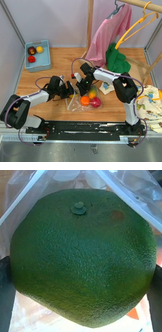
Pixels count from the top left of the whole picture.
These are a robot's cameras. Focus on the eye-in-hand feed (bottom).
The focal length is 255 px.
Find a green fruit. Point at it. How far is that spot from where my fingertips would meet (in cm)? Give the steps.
Where the fingertips would meet: at (82, 265), depth ≈ 14.9 cm
Green fruit: at (82, 258), depth ≈ 10.6 cm
Forward = object depth - fingertip depth = 10.6 - 14.9 = -4.3 cm
Right of the fingertips ≈ 0.1 cm
Down from the fingertips ≈ -0.8 cm
Distance = √(forward² + right² + down²) = √((-4.3)² + 0.1² + (-0.8)²) = 4.4 cm
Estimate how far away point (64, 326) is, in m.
0.221
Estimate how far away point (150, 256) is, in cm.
11.7
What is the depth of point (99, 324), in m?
0.119
